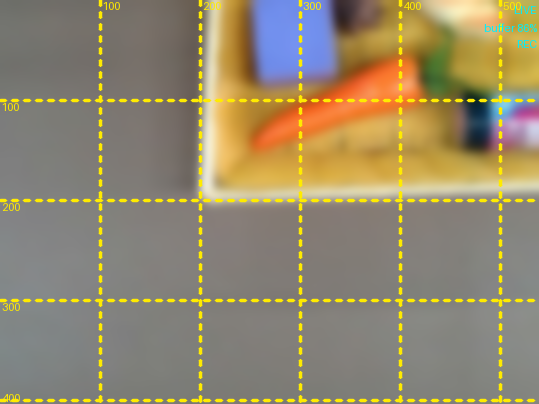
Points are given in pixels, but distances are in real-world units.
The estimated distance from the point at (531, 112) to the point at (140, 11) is thirty-three centimetres.
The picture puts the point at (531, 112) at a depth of fifty centimetres.
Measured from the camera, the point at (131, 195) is fifty-seven centimetres away.
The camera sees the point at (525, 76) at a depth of fifty-five centimetres.
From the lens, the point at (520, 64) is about fifty-five centimetres away.
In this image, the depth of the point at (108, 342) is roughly fifty-seven centimetres.
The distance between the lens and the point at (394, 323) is fifty-six centimetres.
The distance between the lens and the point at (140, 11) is fifty-seven centimetres.
